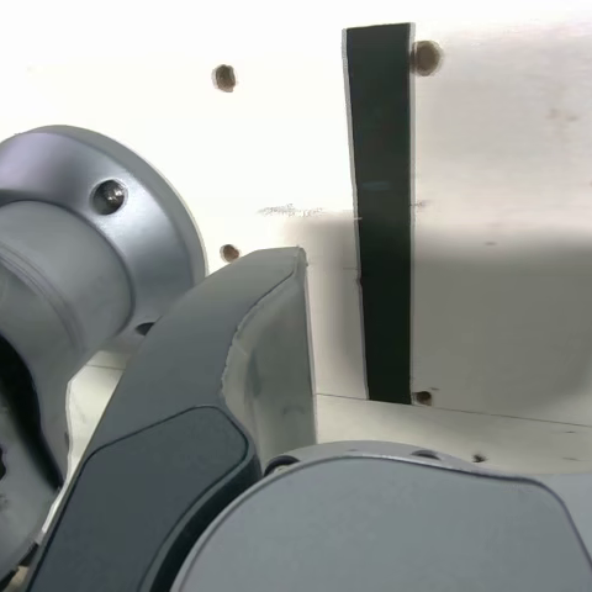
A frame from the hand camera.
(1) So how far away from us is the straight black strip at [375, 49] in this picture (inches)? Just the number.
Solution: 6
